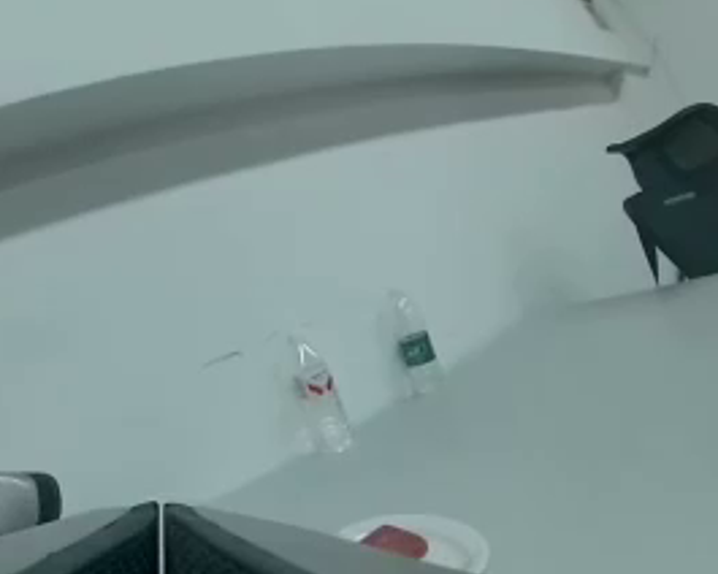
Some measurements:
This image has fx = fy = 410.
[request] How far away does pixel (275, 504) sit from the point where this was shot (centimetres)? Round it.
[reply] 58 cm
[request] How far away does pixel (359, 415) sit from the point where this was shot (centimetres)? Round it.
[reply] 85 cm
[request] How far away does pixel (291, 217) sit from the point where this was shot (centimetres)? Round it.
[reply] 86 cm
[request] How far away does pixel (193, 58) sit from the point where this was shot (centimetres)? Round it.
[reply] 63 cm
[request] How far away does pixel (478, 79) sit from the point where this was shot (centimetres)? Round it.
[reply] 142 cm
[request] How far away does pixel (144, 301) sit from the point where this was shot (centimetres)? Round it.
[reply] 65 cm
